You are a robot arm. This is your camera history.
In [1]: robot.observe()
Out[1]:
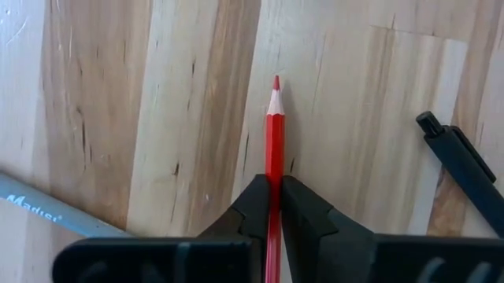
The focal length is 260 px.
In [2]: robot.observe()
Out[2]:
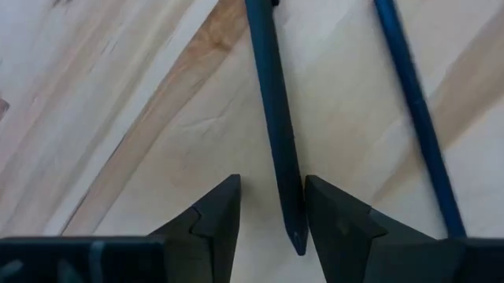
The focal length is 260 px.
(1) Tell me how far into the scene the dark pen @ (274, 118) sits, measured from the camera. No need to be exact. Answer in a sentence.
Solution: The image puts the dark pen @ (274, 118) at a depth of 4in.
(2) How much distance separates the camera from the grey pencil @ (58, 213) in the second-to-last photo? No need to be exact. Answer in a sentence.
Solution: Measured from the camera, the grey pencil @ (58, 213) in the second-to-last photo is 4in away.
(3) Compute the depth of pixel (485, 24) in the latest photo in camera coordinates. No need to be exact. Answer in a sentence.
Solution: The distance from the camera to pixel (485, 24) in the latest photo comes out to 4in.
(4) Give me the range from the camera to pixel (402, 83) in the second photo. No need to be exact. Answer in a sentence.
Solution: The estimated depth of pixel (402, 83) in the second photo from the camera is 4in.
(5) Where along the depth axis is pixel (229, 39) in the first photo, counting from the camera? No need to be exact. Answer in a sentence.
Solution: Looking through the camera, pixel (229, 39) in the first photo is about 4in away.
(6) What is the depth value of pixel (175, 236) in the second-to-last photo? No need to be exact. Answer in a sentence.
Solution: Pixel (175, 236) in the second-to-last photo sits 4in from the camera.
